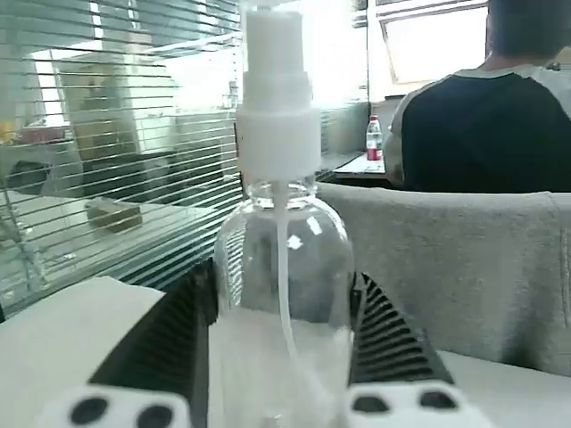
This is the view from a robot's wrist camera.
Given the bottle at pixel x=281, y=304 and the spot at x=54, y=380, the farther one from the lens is the spot at x=54, y=380.
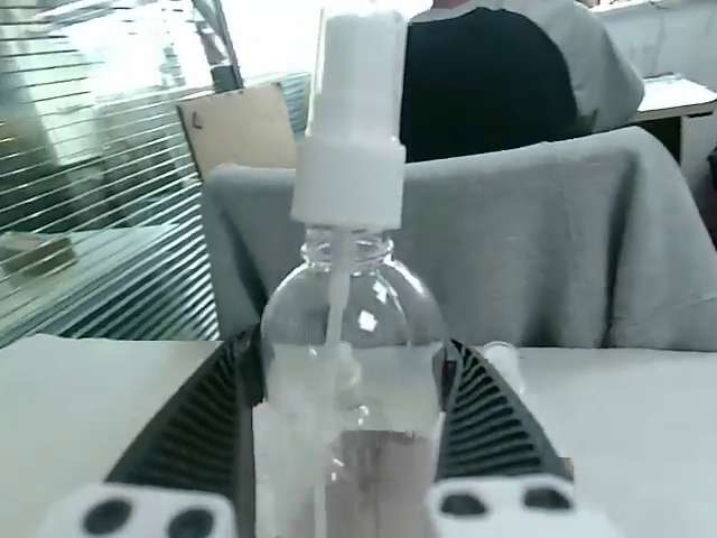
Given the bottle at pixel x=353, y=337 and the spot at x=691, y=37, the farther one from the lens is the spot at x=691, y=37.
